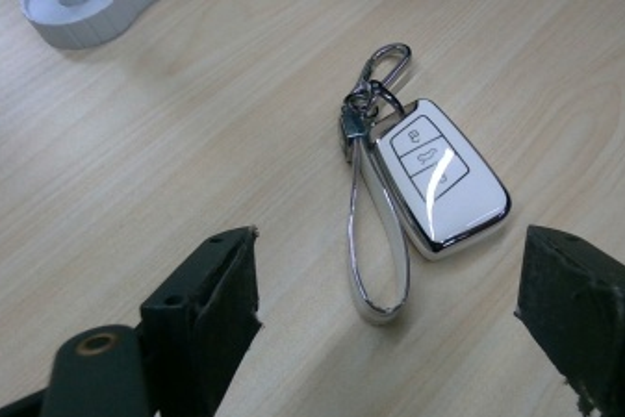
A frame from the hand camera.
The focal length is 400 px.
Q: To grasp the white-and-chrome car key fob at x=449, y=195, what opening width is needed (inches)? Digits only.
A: 1.5
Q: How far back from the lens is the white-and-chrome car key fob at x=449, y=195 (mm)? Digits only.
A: 151
